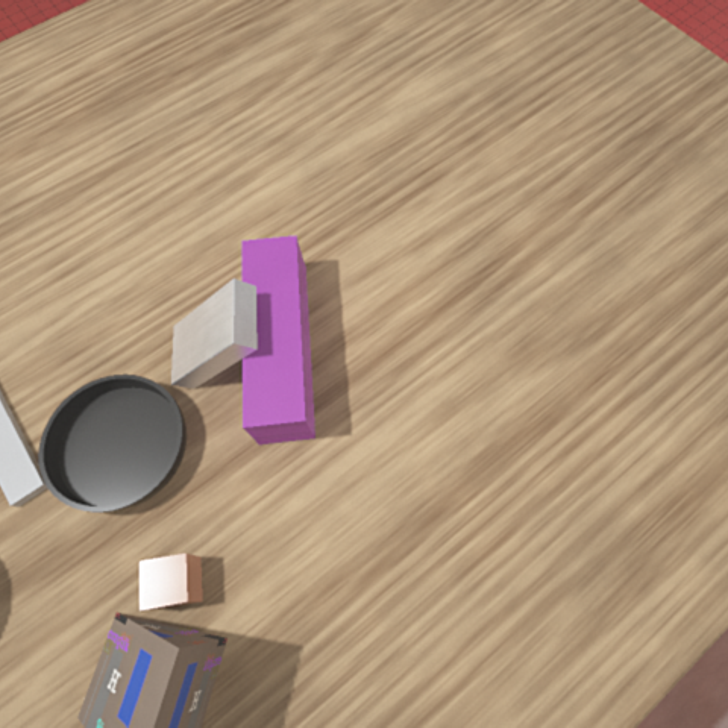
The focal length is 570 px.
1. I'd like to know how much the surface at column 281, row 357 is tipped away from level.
0 degrees
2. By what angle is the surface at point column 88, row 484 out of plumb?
90 degrees
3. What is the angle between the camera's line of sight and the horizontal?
67 degrees
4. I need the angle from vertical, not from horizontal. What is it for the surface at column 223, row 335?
47 degrees
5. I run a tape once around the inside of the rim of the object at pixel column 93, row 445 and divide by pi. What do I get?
8cm
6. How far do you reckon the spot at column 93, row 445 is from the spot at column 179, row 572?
11cm
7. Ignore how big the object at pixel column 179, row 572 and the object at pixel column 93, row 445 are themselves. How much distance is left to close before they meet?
4cm
